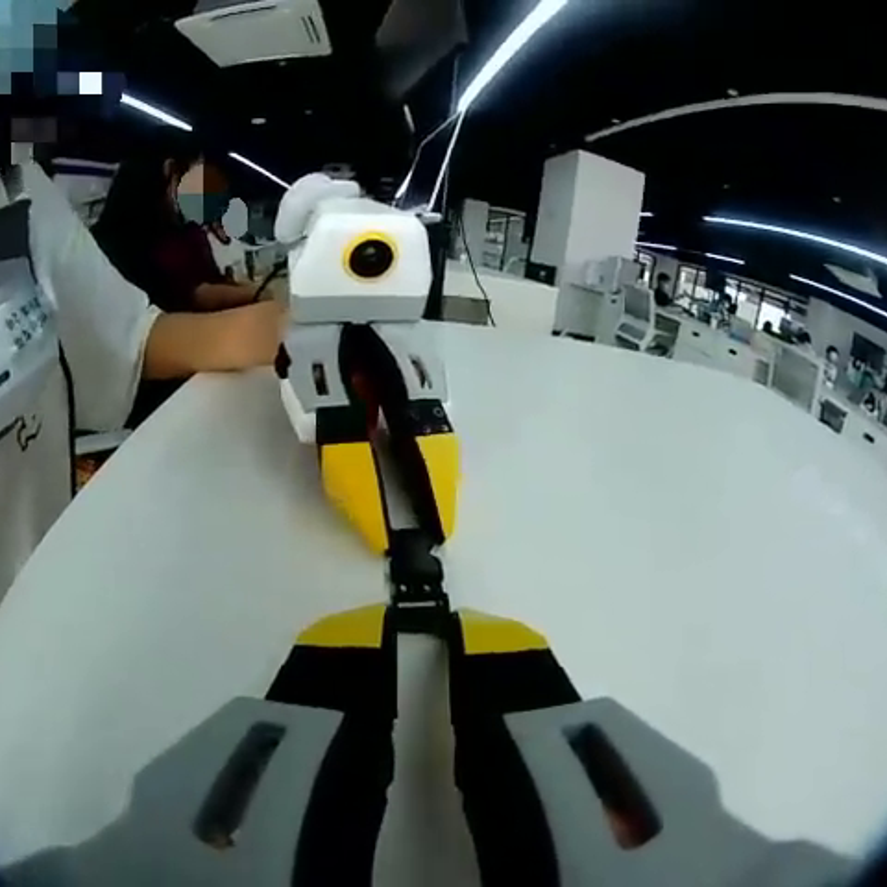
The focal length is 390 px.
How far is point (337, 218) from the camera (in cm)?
16.9
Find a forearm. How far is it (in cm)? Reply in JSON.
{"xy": [226, 340], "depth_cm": 31.1}
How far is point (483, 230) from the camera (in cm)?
495.9
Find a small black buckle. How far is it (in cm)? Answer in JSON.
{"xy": [414, 568], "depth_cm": 14.6}
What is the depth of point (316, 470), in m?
0.209
